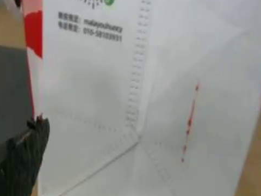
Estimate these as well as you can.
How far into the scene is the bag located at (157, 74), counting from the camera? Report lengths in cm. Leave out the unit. 22.6
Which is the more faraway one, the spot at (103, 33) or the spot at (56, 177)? spot at (56, 177)
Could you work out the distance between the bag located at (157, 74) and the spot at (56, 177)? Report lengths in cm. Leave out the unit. 13.8
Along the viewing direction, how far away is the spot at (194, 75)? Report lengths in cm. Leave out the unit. 22.0
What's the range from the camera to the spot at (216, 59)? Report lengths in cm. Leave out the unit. 21.4
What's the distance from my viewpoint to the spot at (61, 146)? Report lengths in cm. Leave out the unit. 26.7
